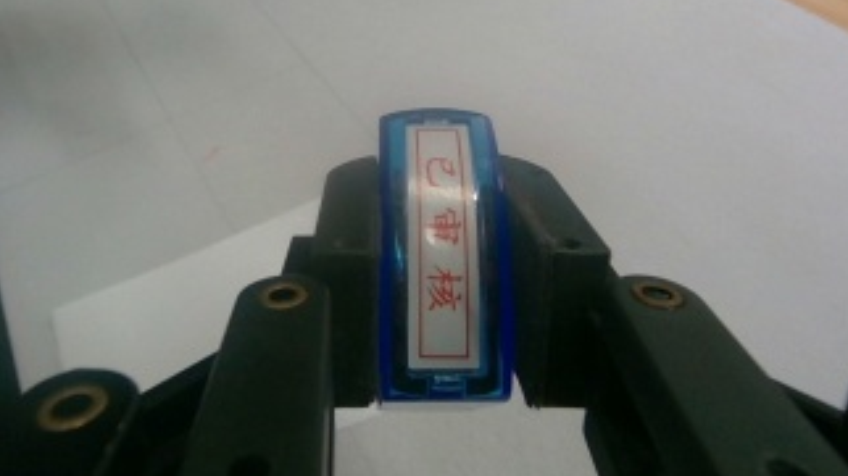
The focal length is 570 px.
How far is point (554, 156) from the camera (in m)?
0.310
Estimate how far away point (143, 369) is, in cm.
24.4
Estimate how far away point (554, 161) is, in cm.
30.7
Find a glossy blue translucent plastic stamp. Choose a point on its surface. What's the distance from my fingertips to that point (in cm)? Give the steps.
Where the fingertips would meet: at (428, 206), depth ~ 11.2 cm
Glossy blue translucent plastic stamp: at (443, 245), depth ~ 8.7 cm
Ahead = object depth - fingertip depth = 8.7 - 11.2 = -2.5 cm
Right of the fingertips ~ 0.0 cm
Down from the fingertips ~ 0.5 cm
Distance = sqrt(ahead**2 + right**2 + down**2) = sqrt((-2.5)**2 + 0.0**2 + 0.5**2) = 2.5 cm
